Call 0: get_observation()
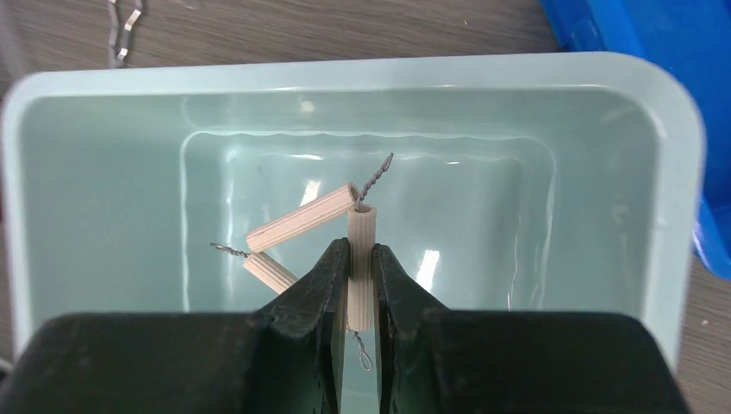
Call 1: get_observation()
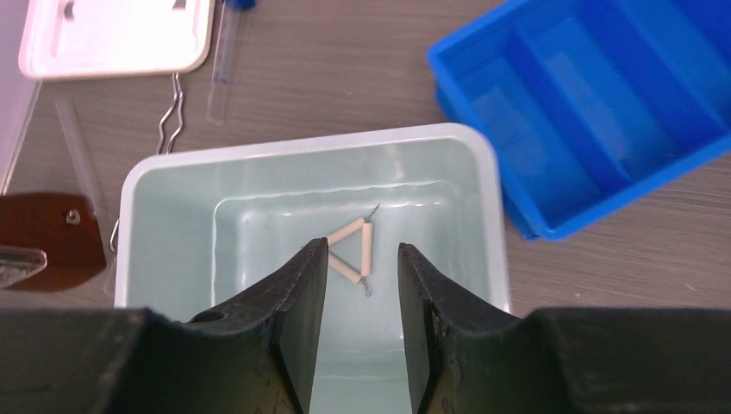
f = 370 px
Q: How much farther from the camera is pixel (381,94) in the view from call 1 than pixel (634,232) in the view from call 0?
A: 30.2 centimetres
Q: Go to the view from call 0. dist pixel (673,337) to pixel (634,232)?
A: 3.5 centimetres
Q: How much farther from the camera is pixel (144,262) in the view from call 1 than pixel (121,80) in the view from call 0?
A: 14.1 centimetres
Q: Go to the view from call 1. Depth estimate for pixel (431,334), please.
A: 7.0 centimetres
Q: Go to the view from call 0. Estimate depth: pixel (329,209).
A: 14.6 centimetres
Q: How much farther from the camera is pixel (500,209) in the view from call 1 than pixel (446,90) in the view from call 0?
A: 11.2 centimetres
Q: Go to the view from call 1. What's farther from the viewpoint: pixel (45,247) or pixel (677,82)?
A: pixel (45,247)
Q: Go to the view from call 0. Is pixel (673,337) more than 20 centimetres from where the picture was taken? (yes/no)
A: no
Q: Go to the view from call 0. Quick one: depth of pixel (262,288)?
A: 31.5 centimetres
